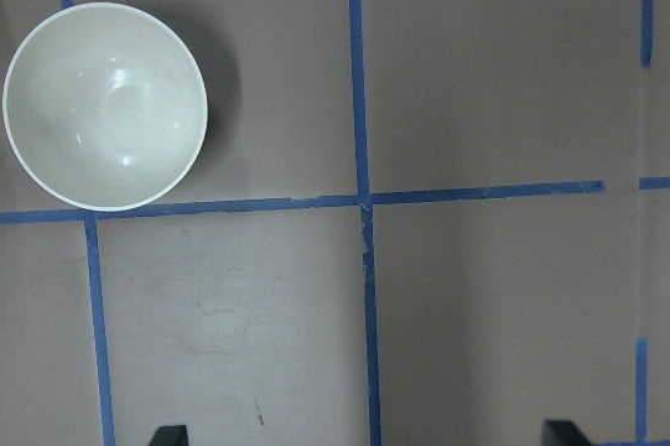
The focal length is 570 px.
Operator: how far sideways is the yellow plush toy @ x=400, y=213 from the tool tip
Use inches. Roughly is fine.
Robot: Not in view.
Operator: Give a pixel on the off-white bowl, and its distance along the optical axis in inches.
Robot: x=107, y=104, 19 in
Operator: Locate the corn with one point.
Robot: Not in this picture.
